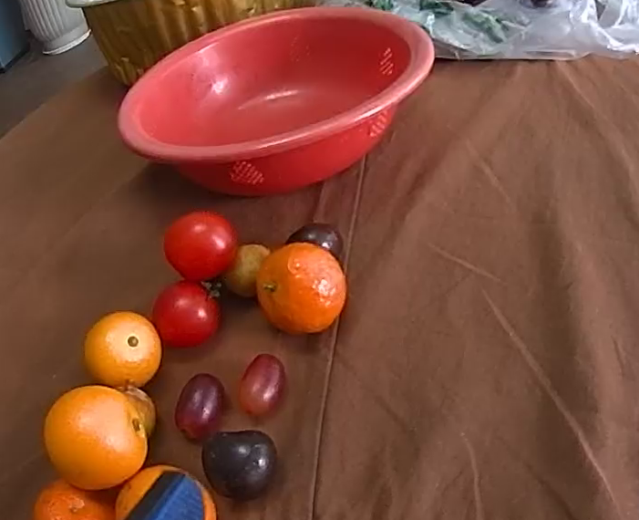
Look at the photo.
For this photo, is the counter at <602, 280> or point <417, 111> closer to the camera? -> The counter at <602, 280>.
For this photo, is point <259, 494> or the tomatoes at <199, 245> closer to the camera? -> Point <259, 494>.
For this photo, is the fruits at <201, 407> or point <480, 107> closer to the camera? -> The fruits at <201, 407>.
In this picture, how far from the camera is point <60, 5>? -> Looks like 199.8 cm.
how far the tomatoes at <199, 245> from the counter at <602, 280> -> They're about 18.8 cm apart.
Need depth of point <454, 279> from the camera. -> Point <454, 279> sits about 25.8 cm away.
